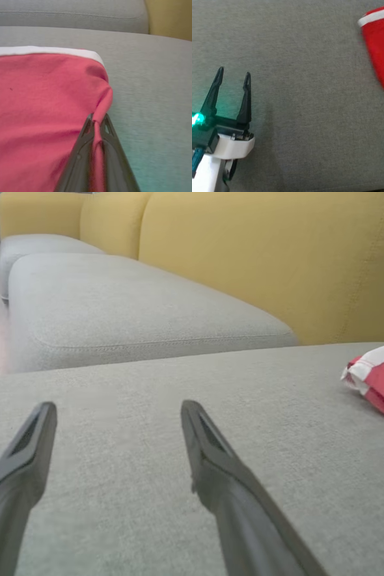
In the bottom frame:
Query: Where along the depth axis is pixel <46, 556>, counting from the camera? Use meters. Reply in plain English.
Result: From the viewpoint of this photo, pixel <46, 556> is 0.128 meters away.
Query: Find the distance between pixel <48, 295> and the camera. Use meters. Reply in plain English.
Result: The depth of pixel <48, 295> is 0.652 meters.
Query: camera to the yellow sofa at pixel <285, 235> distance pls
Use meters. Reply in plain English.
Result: From the viewpoint of this photo, the yellow sofa at pixel <285, 235> is 0.788 meters away.
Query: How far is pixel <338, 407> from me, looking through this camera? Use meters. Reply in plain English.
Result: The distance between the camera and pixel <338, 407> comes out to 0.300 meters.
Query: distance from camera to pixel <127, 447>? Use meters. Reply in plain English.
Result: The scene depth at pixel <127, 447> is 0.203 meters.
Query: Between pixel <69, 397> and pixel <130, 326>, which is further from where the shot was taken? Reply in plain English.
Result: From the camera's viewpoint, the farther of pixel <130, 326> and pixel <69, 397> is pixel <130, 326>.
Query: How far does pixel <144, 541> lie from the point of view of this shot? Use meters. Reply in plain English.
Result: The scene depth at pixel <144, 541> is 0.147 meters.
